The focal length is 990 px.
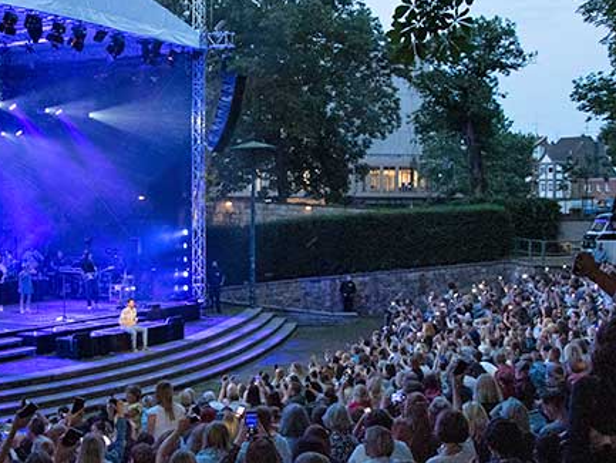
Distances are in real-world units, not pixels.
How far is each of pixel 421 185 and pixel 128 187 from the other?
114 ft

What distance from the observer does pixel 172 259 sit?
25704mm

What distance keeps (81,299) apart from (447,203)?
52.0 ft

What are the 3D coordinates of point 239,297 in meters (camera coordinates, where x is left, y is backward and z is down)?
(1.95, -28.14, 1.87)

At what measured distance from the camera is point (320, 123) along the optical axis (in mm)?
32860

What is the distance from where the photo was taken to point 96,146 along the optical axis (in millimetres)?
26230

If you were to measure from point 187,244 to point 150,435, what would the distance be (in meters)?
17.8

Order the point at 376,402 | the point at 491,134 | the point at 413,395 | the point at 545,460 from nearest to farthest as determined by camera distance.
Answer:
the point at 545,460 < the point at 413,395 < the point at 376,402 < the point at 491,134

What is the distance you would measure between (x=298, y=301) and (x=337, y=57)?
27.2ft

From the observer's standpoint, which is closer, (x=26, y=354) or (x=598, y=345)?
(x=598, y=345)

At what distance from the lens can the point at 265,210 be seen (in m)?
30.8

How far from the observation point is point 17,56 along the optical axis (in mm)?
23415

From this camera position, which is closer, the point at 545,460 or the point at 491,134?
the point at 545,460

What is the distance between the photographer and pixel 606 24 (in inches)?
1155

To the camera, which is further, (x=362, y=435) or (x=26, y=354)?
(x=26, y=354)

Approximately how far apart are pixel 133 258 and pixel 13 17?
9.94 m

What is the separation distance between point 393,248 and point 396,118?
5.46 m

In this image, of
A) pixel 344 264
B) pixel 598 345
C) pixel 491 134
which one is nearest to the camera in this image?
pixel 598 345

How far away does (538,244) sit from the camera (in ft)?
125

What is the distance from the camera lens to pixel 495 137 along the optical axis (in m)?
43.9

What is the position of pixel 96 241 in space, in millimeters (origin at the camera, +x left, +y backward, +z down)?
(5778, -26628, 265)

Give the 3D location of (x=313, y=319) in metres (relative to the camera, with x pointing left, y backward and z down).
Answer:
(-0.14, -27.42, 2.44)

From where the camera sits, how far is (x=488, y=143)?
41.2m
